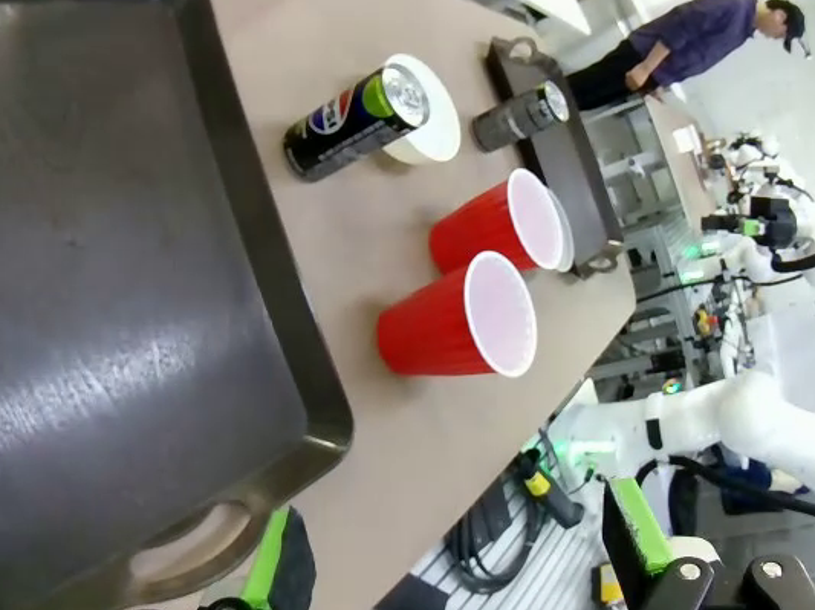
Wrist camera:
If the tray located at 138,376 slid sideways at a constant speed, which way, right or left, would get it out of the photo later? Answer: right
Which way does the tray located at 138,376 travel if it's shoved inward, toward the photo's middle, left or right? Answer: right
